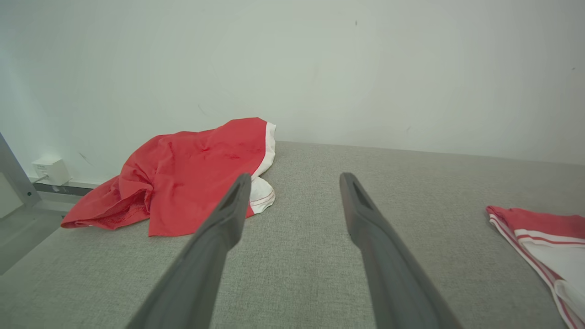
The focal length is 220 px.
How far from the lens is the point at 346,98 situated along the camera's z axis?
575 millimetres

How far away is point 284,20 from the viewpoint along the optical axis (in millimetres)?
505

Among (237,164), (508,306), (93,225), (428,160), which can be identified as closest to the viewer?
(508,306)

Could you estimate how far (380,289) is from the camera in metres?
0.067

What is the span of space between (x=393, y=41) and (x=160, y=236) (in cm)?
59.8

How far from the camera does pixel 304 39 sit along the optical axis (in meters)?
0.519

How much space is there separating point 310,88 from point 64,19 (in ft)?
2.175

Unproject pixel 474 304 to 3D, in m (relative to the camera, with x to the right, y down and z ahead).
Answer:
(0.159, 0.114, 0.187)

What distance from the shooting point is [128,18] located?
1.713 ft

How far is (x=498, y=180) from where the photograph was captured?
1.148 ft

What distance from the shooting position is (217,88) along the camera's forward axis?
0.586m

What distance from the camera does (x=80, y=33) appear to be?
0.542 meters

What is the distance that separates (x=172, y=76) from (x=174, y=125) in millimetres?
136

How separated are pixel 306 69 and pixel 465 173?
1.341 ft

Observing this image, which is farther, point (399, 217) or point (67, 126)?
point (67, 126)

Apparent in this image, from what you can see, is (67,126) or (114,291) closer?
(114,291)

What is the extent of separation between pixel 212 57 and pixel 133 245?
49.0 centimetres

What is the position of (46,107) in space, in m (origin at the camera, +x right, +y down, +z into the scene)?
(-0.766, -0.208, 0.644)

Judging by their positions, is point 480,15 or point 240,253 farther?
point 480,15

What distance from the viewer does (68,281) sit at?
0.201 meters

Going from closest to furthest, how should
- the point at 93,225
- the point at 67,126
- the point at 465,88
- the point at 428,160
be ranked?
the point at 93,225
the point at 428,160
the point at 465,88
the point at 67,126

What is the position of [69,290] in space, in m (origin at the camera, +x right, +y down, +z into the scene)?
(-0.208, 0.108, 0.193)
